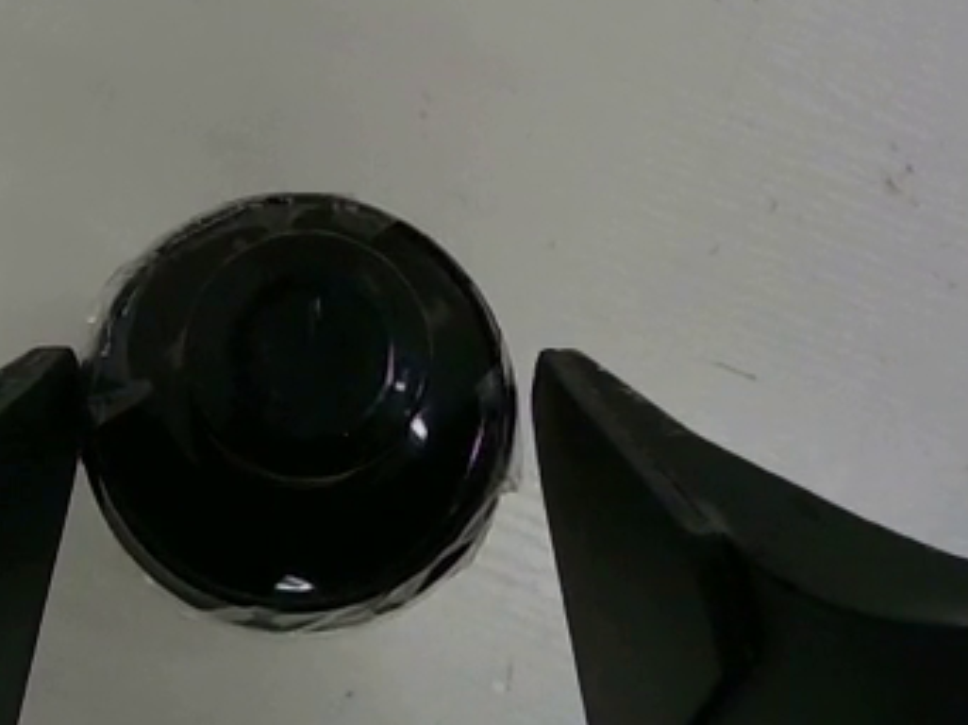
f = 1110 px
How wide does the black-capped jar near (298, 366) measure?

0.052m

Depth to the black-capped jar near (298, 366), please.

0.128m

